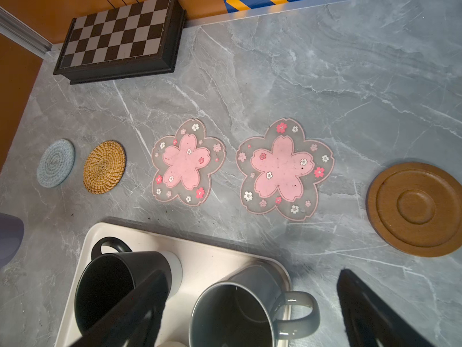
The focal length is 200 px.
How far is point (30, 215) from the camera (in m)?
0.437
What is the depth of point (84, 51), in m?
0.461
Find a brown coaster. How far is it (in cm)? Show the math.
Position in the image: (418, 204)
Edges: (410, 253), (430, 165)
Size in pixels = √((430 − 410)² + (253 − 165)²) = 90 px
Real size ≈ 10.7 cm
Depth = focal length × real size ÷ size in pixels = 200 × 10.7 ÷ 90 = 23.8 cm
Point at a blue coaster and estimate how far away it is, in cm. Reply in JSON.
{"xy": [59, 157], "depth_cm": 44.5}
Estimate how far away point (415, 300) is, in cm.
23.1
